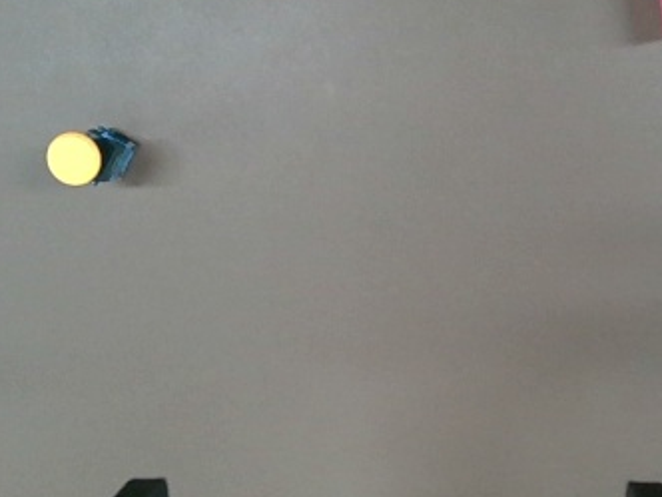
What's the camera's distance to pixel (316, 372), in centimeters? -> 67.6 centimeters
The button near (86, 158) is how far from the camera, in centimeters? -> 59.0 centimeters
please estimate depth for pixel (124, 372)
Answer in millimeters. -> 699 millimeters
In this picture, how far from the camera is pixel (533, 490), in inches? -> 26.3 inches
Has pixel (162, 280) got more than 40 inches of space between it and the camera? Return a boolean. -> False
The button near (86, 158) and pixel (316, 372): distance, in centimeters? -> 25.2 centimeters
